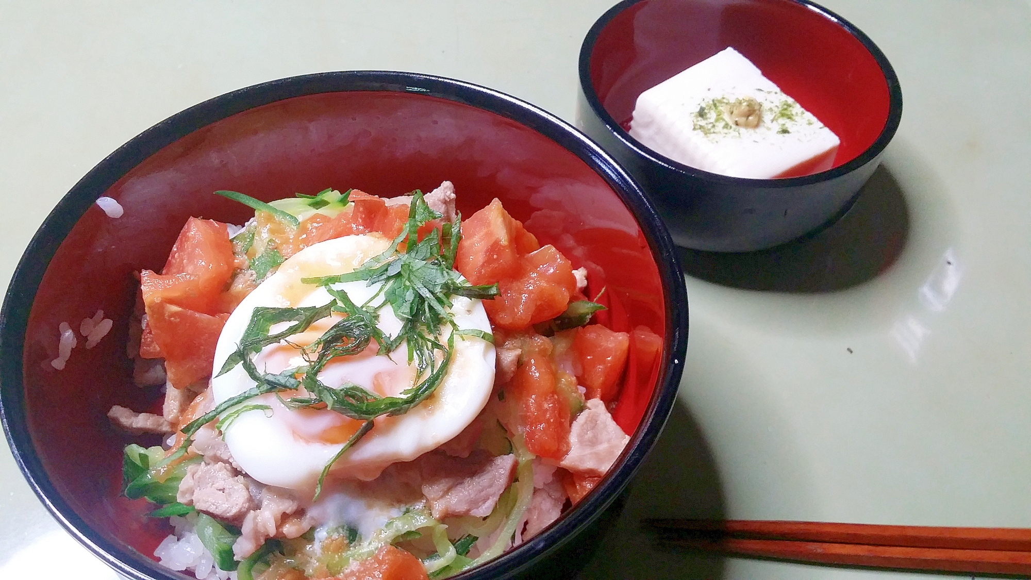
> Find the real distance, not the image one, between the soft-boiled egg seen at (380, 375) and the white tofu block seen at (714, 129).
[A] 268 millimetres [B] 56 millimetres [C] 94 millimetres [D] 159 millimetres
D
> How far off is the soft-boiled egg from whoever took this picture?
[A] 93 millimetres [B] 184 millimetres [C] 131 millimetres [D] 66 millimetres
B
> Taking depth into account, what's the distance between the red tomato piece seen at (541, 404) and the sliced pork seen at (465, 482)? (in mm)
24 millimetres
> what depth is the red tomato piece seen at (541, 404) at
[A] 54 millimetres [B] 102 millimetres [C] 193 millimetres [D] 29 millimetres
C
